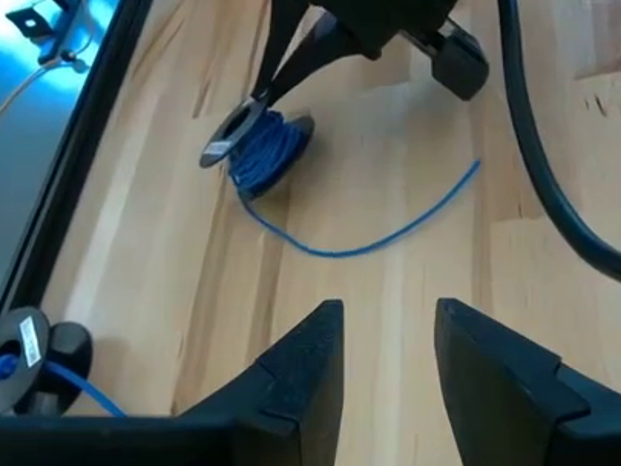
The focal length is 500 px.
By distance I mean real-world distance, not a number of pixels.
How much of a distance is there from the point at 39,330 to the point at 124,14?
13.45 inches

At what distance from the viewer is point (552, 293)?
0.223m

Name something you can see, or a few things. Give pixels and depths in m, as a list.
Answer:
- spool (262, 150): 0.307 m

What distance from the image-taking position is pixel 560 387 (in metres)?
0.064

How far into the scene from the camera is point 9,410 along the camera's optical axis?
295mm

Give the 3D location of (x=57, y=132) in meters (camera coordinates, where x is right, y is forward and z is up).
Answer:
(-1.117, 2.258, 0.444)

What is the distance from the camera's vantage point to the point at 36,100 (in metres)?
2.493

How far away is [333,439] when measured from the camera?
0.277ft

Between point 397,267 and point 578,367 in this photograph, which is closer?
point 578,367

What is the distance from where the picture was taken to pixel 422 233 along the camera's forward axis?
267mm

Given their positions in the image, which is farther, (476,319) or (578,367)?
(578,367)

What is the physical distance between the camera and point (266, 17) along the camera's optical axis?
0.425 meters

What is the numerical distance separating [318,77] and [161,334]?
8.17 inches

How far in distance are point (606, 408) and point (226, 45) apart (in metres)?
0.430

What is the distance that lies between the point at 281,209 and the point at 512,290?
150 millimetres

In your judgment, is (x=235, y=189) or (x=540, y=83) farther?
(x=235, y=189)

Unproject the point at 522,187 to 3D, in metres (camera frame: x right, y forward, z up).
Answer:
(0.111, 0.253, 0.024)

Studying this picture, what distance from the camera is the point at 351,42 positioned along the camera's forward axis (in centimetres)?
26.4
